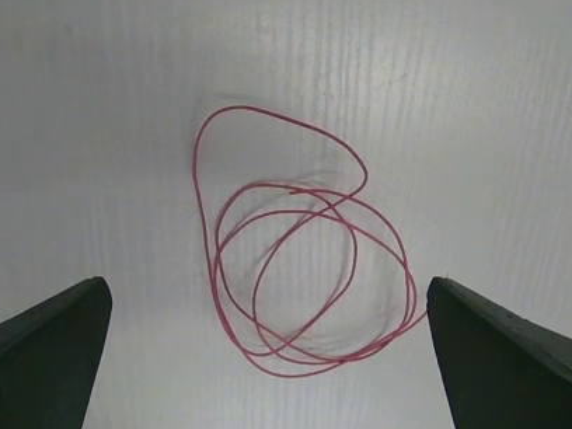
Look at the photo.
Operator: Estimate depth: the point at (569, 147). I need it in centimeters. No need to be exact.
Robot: 23
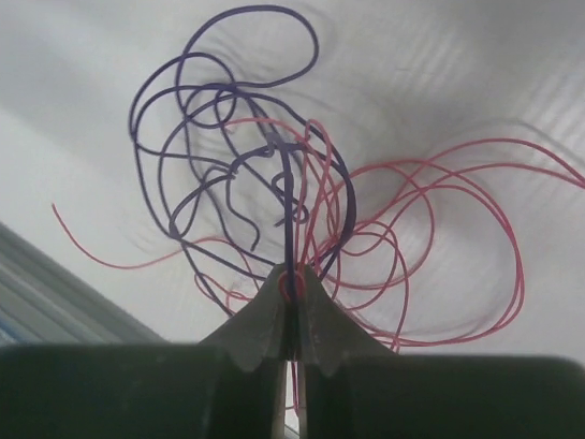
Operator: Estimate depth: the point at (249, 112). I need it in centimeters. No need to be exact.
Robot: 20
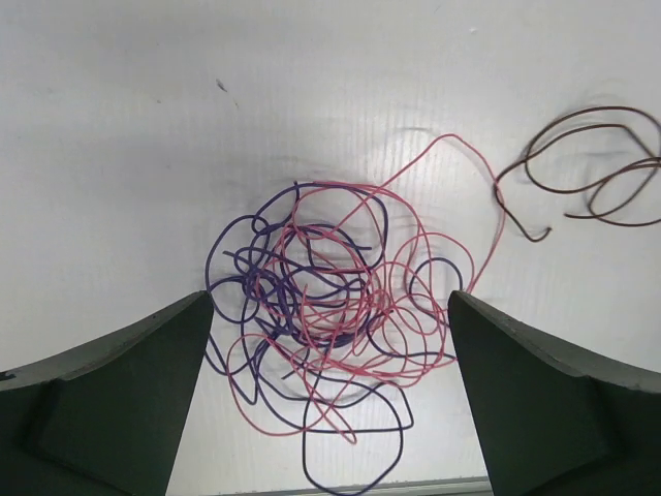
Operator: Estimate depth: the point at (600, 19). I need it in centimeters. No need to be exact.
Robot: 20
